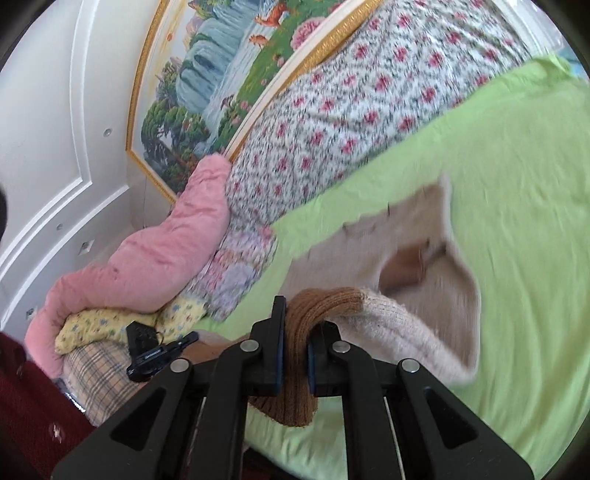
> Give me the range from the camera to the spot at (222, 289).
854 mm.
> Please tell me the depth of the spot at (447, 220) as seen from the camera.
260 mm.
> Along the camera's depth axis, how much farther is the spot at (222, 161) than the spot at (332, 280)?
624 mm.
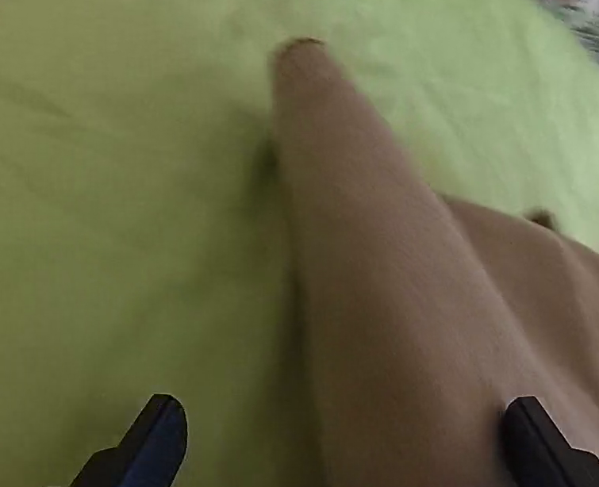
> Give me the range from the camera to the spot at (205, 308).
151 mm.
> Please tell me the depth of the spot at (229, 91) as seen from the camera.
202 mm.
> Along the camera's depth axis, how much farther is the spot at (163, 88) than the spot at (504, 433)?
77 mm.
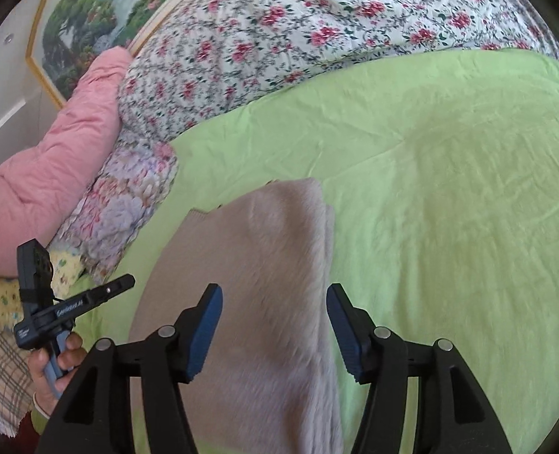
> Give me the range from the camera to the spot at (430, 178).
215 mm.
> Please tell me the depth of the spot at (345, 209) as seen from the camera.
253 mm.
